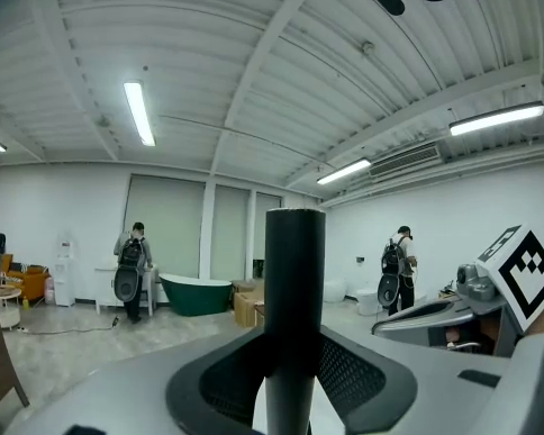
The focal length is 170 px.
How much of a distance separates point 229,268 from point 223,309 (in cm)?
93.9

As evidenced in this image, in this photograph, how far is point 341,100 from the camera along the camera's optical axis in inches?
67.62

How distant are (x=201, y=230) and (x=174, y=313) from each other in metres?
1.60

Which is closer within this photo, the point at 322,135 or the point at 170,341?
the point at 170,341

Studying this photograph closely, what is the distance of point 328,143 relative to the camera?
256.2 cm

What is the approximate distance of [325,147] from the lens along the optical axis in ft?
8.87

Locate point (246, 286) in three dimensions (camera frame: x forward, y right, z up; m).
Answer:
(2.772, -0.454, -1.178)

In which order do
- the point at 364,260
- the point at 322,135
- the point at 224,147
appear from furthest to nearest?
the point at 364,260 > the point at 224,147 > the point at 322,135

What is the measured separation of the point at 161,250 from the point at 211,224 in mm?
1116

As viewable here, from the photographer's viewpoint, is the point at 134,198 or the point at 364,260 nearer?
the point at 134,198

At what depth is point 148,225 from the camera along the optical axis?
294.0 centimetres

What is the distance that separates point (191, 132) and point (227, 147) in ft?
2.13

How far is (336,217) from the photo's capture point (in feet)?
14.43

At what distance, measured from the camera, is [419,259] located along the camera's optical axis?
7.709ft

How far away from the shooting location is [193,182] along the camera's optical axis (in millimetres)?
3448

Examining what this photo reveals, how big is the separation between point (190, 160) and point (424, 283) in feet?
16.23

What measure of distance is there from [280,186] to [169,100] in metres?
2.71

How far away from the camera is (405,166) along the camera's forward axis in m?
2.32

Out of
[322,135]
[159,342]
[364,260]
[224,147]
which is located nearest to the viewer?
[159,342]

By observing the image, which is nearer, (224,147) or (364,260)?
(224,147)

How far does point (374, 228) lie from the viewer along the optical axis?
332.0 cm

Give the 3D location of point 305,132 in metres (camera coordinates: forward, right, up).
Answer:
(2.382, 0.466, 1.272)

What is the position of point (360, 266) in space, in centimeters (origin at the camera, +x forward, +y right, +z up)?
(347.8, 203.5, -111.4)
